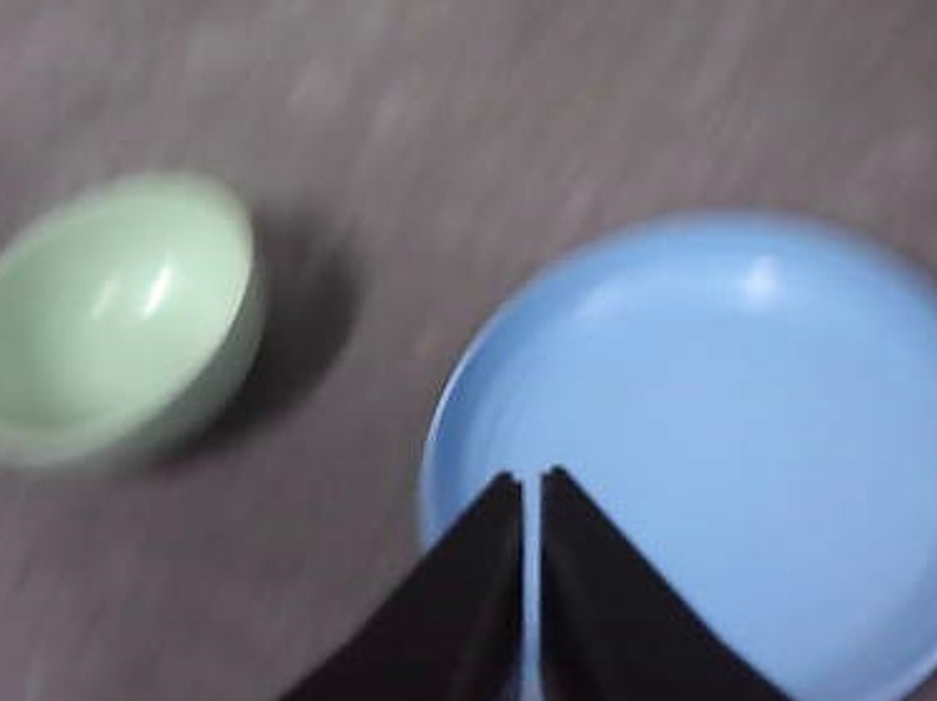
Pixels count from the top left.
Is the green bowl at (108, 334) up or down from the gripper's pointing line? down
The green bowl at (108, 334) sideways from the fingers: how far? left 0.19 meters
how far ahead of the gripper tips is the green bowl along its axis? approximately 0.36 meters
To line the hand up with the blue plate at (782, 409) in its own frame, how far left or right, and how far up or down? right 0.09 meters; down 0.14 meters
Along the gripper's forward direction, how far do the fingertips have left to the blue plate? approximately 0.26 meters
